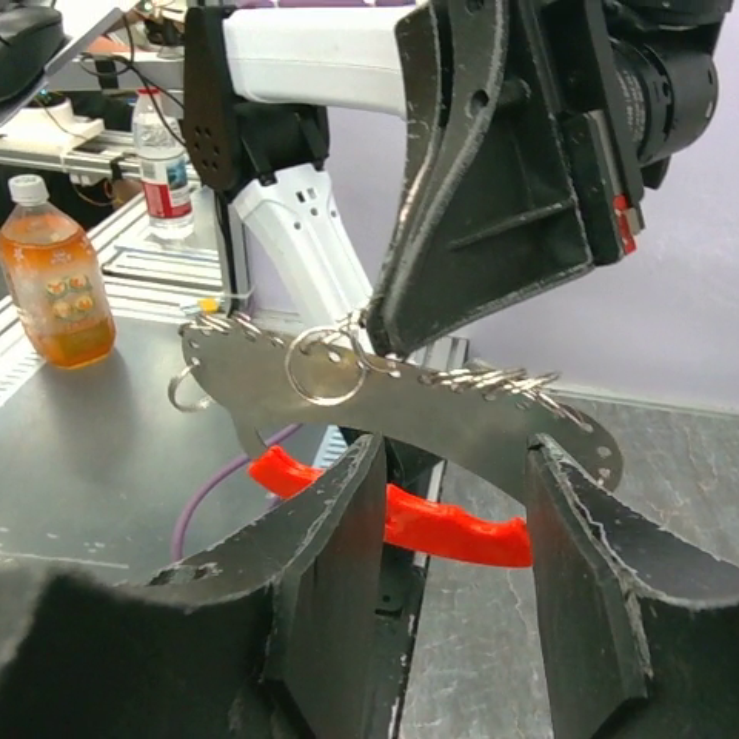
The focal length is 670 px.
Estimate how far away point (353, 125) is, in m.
0.726
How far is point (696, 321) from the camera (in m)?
0.815
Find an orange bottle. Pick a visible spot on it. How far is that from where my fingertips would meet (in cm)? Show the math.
Where the fingertips would meet: at (454, 446), depth: about 15.0 cm
Orange bottle: at (45, 250), depth: about 65.7 cm
Ahead = object depth - fingertip depth = 65.7 - 15.0 = 50.7 cm
Right of the fingertips: about -41.3 cm
Down from the fingertips: about -13.8 cm
Total distance = sqrt(ahead^2 + right^2 + down^2) = sqrt(50.7^2 + (-41.3)^2 + (-13.8)^2) = 66.8 cm
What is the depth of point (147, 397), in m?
0.714
